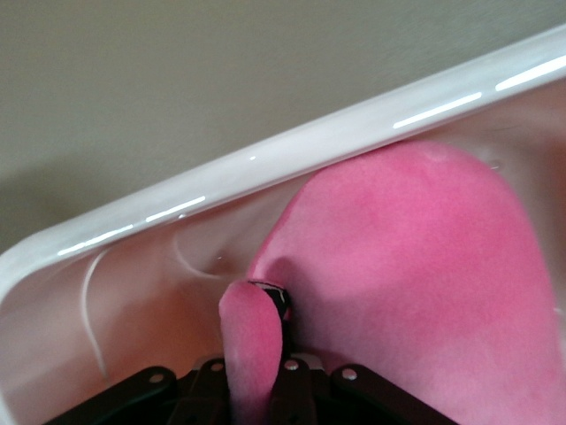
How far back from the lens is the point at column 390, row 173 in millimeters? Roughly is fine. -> roughly 168 millimetres
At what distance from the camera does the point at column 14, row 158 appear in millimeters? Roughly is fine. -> roughly 268 millimetres
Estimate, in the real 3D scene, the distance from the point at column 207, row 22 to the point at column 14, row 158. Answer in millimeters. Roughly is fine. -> roughly 186 millimetres
